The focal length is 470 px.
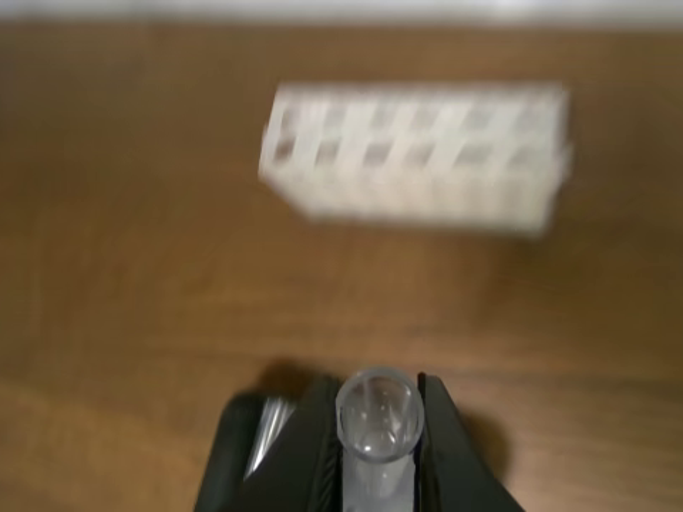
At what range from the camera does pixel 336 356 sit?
1.111 ft

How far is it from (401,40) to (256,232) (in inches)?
7.90

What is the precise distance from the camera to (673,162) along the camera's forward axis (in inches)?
11.63

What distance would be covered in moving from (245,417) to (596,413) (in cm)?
22.6

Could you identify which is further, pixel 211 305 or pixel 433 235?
pixel 211 305

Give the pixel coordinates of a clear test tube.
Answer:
(380,418)

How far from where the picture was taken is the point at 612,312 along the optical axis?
0.286 m

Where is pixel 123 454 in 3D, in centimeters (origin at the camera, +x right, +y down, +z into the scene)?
(-17.1, 15.6, 37.7)

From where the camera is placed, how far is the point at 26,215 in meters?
0.480

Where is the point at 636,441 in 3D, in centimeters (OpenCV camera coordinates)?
(17.7, 11.1, 26.3)

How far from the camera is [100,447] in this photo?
1.266 feet

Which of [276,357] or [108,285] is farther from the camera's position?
[108,285]

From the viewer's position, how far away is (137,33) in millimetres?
495

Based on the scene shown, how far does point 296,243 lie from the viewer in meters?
0.374

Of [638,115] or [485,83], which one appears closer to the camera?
[638,115]

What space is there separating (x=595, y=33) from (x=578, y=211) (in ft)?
0.464

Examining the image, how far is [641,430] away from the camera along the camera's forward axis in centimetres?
26.4

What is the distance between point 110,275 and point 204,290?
0.099 m
